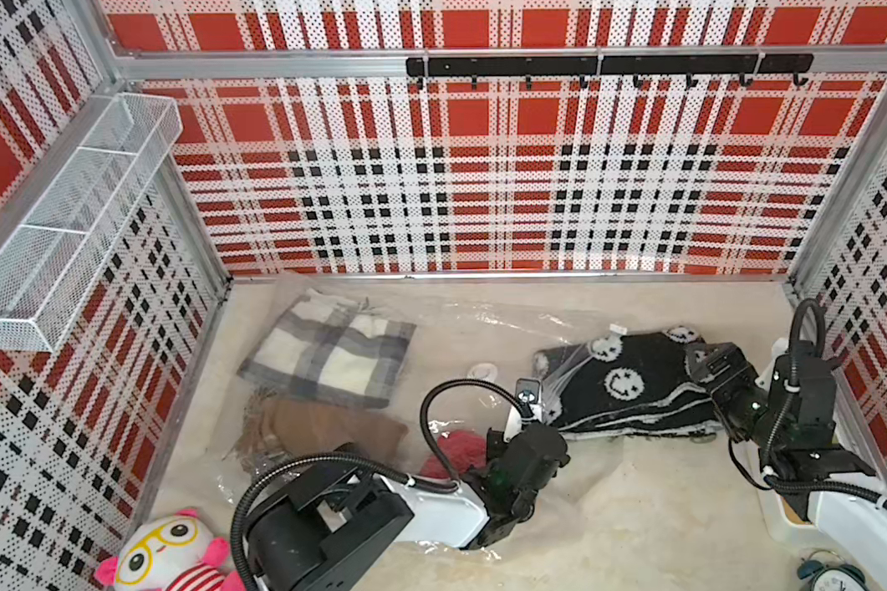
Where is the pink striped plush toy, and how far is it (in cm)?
(170, 566), 79.0 cm
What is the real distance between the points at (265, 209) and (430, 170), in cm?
32.7
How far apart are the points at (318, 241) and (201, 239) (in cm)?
21.6
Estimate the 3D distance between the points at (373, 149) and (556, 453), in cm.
63.4
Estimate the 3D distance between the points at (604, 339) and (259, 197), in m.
0.681
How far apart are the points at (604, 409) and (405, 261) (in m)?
0.542
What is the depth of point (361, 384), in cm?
101.3
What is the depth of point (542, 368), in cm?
102.9
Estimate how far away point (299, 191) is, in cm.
112.3
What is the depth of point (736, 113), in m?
1.009
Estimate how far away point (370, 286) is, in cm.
127.7
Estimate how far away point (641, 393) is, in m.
0.989
